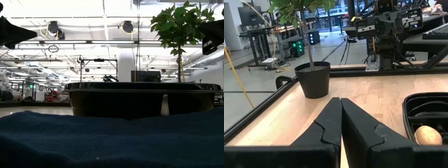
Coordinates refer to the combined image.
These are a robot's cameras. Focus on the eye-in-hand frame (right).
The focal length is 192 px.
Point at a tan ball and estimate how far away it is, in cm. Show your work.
Location: (427, 135)
Edge pixels: (414, 134), (441, 135)
Span in pixels = √((441 − 414)² + (135 − 134)²) = 27 px
Physical span ≈ 4.4 cm
Distance from the camera = focal length × physical span ÷ span in pixels = 192 × 4.4 ÷ 27 = 31.3 cm
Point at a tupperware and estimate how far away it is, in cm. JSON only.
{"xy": [446, 103], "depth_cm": 41.0}
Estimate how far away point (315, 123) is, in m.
0.07
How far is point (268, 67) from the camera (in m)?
4.75
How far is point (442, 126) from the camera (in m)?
0.36
